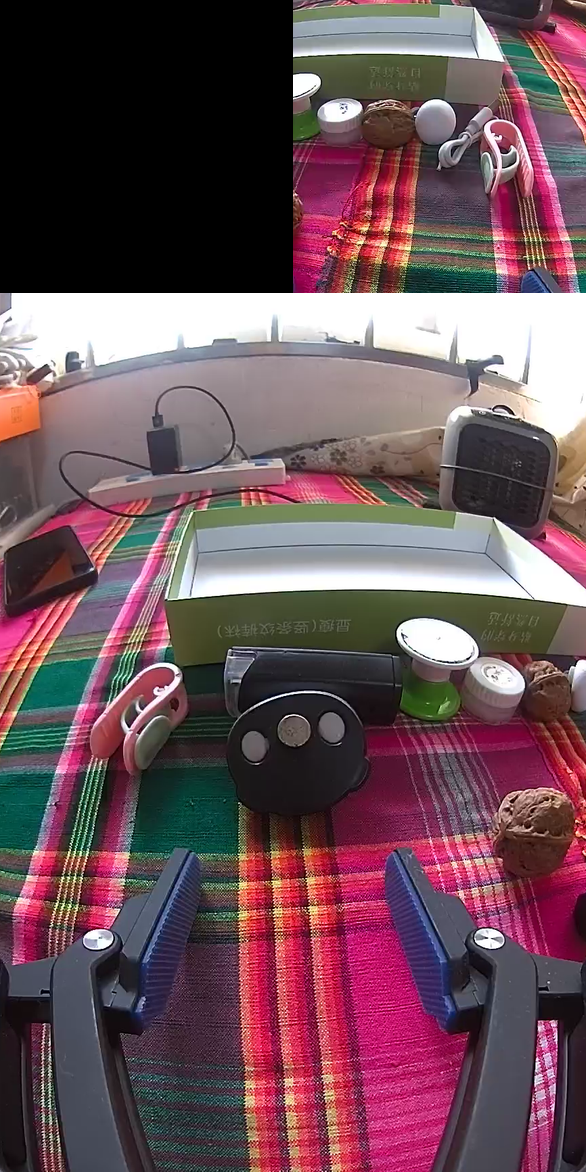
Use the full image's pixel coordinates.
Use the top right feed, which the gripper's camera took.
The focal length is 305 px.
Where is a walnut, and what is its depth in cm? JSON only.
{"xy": [389, 124], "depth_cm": 15.9}
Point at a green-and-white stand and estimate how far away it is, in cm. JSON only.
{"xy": [295, 106], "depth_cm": 16.6}
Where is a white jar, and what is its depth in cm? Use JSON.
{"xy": [339, 121], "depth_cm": 16.1}
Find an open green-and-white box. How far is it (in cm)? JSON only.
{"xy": [358, 74], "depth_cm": 19.1}
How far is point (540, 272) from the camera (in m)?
0.101
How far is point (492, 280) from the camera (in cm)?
11.6
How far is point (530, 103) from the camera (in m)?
0.206
